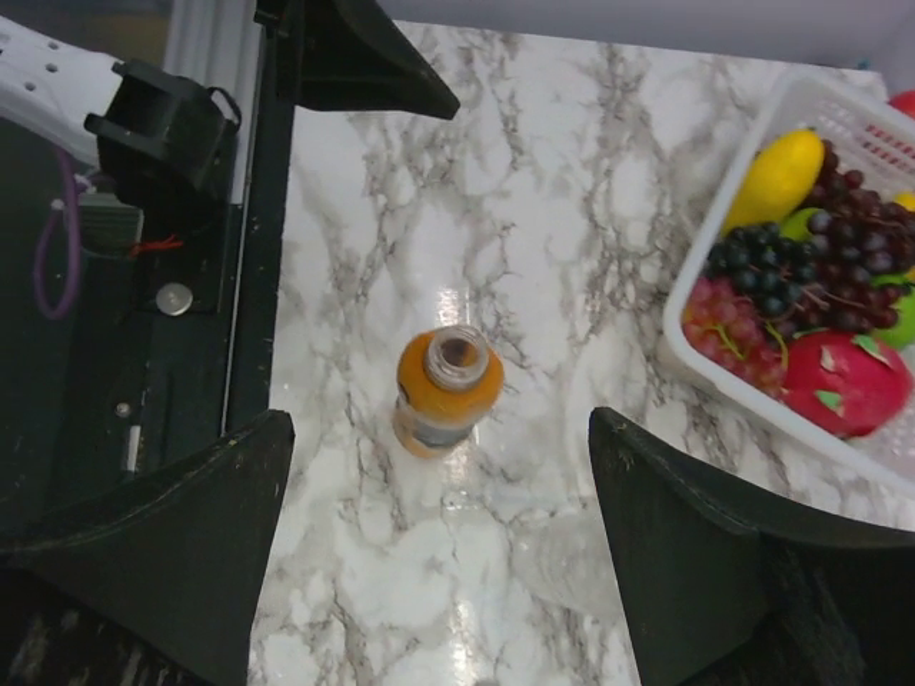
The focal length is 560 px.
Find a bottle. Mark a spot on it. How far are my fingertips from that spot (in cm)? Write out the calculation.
Where the fingertips would meet: at (438, 420), depth ~ 14.9 cm
Bottle: at (449, 370), depth ~ 29.3 cm
Forward = object depth - fingertip depth = 29.3 - 14.9 = 14.4 cm
Right of the fingertips ~ 0.0 cm
Down from the fingertips ~ -0.7 cm
Straight-line distance = sqrt(forward**2 + right**2 + down**2) = sqrt(14.4**2 + 0.0**2 + (-0.7)**2) = 14.4 cm
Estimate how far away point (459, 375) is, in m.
0.295
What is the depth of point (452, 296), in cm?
52.8
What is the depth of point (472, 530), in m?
0.469
